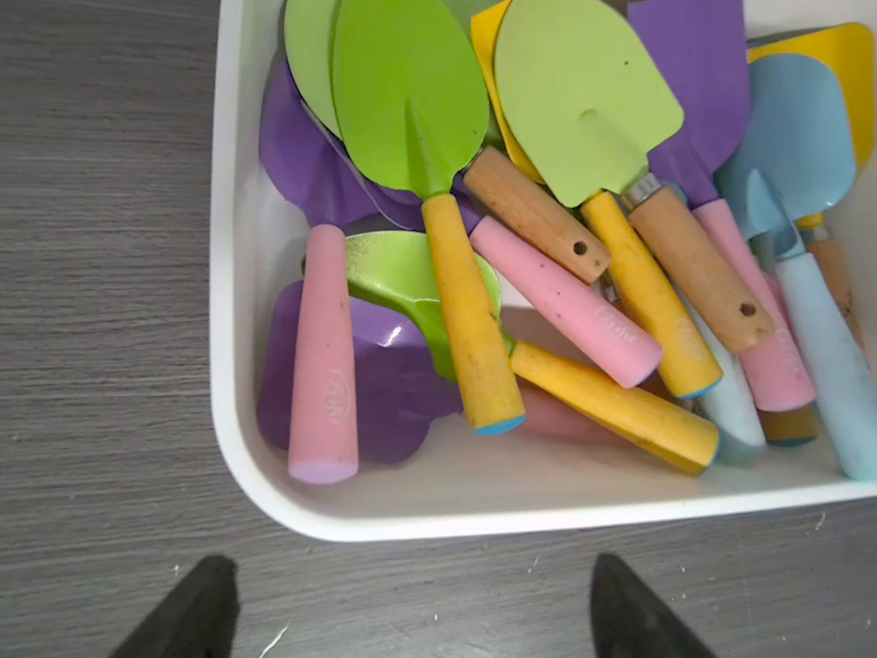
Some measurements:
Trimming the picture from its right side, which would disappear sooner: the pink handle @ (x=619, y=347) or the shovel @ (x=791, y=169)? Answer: the shovel
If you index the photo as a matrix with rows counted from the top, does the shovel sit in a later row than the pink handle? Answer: no
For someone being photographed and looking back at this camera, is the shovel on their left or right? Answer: left
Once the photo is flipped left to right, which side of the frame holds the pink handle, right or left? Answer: left
